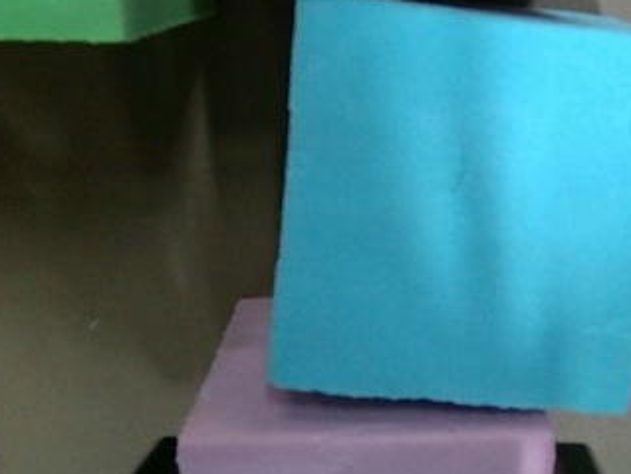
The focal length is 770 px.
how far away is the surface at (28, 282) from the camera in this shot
Approximately 0.188 meters.
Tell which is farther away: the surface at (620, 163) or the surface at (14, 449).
The surface at (14, 449).
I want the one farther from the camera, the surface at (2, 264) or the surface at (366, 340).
The surface at (2, 264).
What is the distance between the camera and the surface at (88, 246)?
Approximately 0.183 meters.
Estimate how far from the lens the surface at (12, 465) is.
Approximately 0.204 meters.
